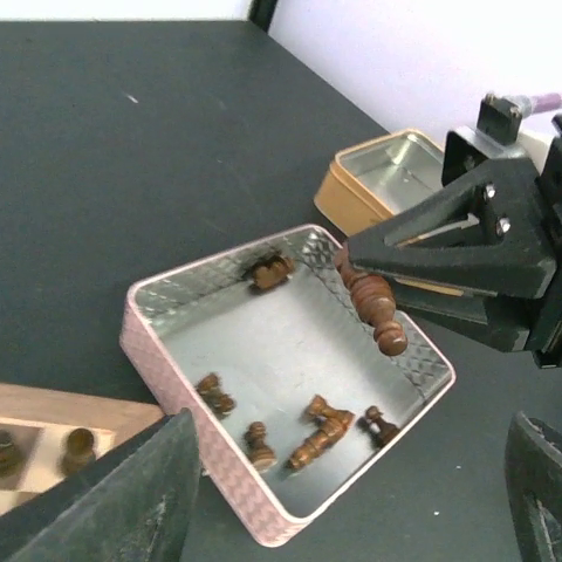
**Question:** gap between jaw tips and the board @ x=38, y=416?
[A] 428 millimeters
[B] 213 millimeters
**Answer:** [B] 213 millimeters

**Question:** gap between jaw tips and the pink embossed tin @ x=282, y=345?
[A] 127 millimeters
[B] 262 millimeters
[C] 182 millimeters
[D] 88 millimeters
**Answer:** [B] 262 millimeters

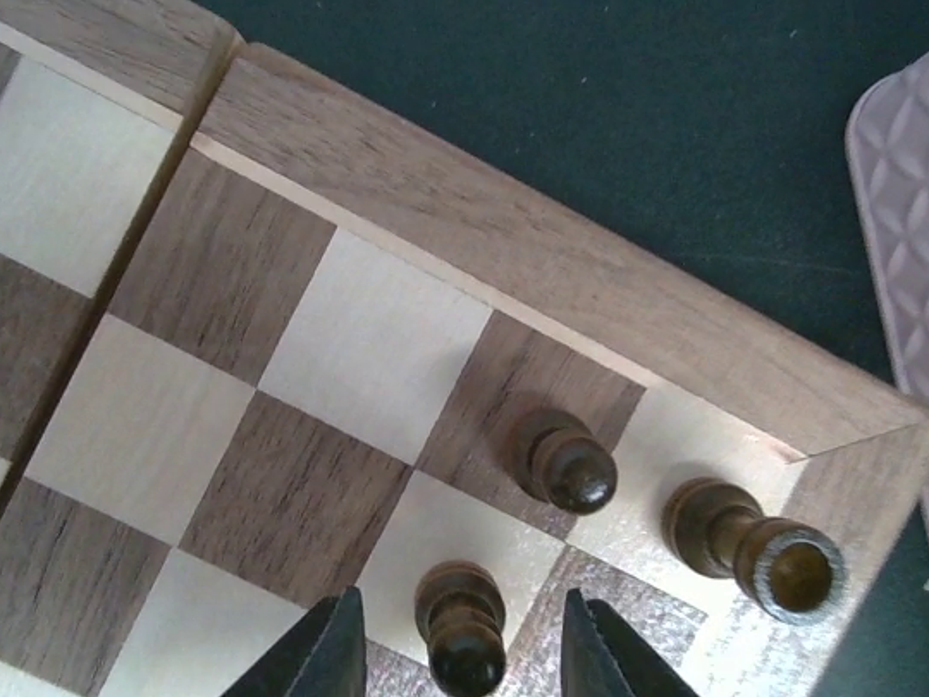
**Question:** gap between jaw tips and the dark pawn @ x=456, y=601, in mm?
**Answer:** 9 millimeters

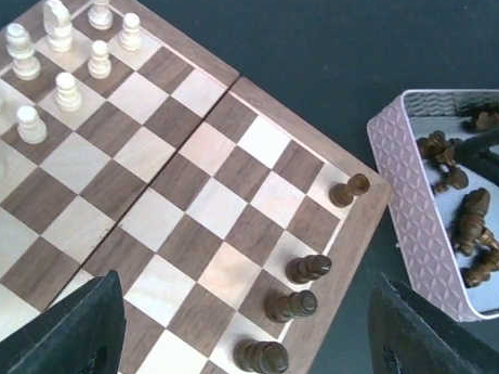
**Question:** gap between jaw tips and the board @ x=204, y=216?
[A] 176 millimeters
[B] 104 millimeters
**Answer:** [A] 176 millimeters

